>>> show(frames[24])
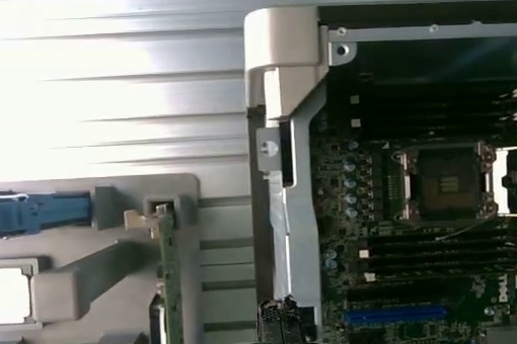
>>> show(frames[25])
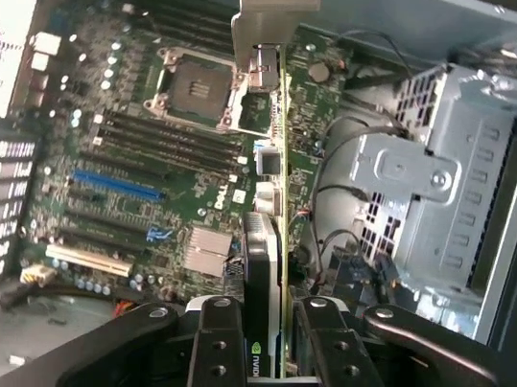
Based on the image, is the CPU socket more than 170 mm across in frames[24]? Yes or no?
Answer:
no
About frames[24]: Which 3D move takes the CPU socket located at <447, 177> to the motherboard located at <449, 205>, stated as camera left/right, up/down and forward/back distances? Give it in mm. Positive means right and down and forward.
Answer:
(+2, +26, +1)
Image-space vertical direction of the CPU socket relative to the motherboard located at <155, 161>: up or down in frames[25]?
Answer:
up
